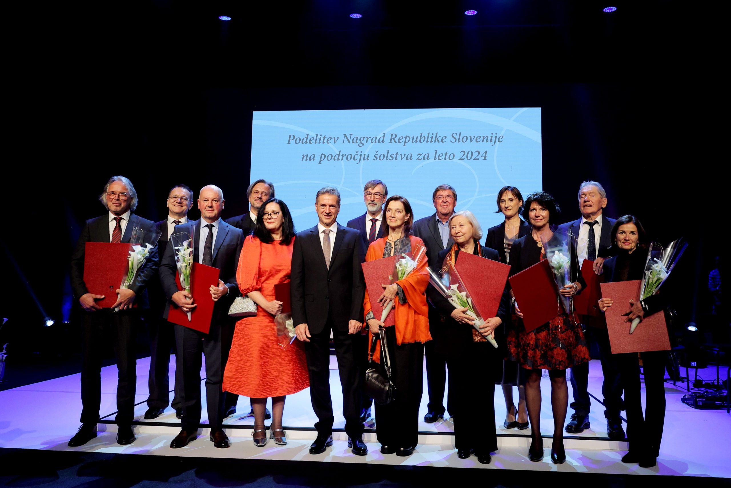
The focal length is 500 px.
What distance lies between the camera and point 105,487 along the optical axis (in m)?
2.64

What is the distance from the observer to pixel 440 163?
6.50m

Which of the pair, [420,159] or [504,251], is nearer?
[504,251]

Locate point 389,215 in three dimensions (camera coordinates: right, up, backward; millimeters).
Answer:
(146, 177, -3078)

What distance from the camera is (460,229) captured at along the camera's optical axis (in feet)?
9.79

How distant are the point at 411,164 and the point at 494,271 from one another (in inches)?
153

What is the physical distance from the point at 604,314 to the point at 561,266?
0.65m

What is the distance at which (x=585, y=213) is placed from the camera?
3773 mm

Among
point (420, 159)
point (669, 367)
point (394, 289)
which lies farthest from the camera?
point (420, 159)

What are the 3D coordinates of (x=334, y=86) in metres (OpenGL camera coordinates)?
(-0.44, 2.22, -7.01)

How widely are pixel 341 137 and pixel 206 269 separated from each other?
13.0ft

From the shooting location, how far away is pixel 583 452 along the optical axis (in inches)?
126

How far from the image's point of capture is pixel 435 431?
133 inches

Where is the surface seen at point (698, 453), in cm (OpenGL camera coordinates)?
(216, -136, -321)

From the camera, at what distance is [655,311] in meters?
2.97

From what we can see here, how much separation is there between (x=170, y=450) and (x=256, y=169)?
4376mm

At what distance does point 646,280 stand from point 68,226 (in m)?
6.93

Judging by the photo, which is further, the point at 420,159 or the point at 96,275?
the point at 420,159

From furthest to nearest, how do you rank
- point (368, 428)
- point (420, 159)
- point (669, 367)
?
1. point (420, 159)
2. point (669, 367)
3. point (368, 428)

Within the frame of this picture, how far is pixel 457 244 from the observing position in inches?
120

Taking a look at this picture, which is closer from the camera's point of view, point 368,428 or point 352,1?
point 368,428

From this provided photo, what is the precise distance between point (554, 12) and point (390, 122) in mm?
2320

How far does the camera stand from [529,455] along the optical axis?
3.04 m
